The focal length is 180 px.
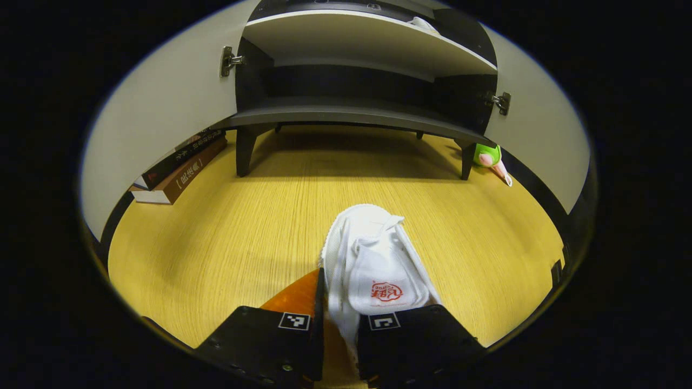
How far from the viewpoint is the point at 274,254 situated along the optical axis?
0.573ft

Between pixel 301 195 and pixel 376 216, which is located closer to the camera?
pixel 376 216

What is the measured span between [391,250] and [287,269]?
10.9cm

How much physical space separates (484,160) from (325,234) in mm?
463

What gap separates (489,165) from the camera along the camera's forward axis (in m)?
0.345

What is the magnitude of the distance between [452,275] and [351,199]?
187 mm

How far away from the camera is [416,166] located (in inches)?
14.03

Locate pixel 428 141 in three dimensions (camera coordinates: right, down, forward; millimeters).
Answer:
(287, -212, 513)

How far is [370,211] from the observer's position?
20.2 centimetres

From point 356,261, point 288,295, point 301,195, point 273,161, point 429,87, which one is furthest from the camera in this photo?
point 429,87

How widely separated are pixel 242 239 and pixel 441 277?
246 mm

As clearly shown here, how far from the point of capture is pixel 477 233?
0.690 feet

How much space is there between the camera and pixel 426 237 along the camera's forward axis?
204 millimetres

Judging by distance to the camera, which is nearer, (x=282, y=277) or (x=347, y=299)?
(x=347, y=299)

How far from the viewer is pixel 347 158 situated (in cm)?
35.8

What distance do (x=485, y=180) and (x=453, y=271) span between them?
352mm

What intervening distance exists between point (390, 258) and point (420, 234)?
0.085m

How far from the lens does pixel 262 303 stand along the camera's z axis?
125 mm

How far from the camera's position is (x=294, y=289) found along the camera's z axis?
10.6 cm

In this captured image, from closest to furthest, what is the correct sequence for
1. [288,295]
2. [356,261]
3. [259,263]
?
1. [288,295]
2. [356,261]
3. [259,263]

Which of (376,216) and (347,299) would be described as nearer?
(347,299)

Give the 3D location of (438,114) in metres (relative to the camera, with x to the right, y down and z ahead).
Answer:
(0.246, -0.245, 0.356)

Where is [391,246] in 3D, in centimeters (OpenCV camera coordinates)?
(4.6, 5.7, 16.2)
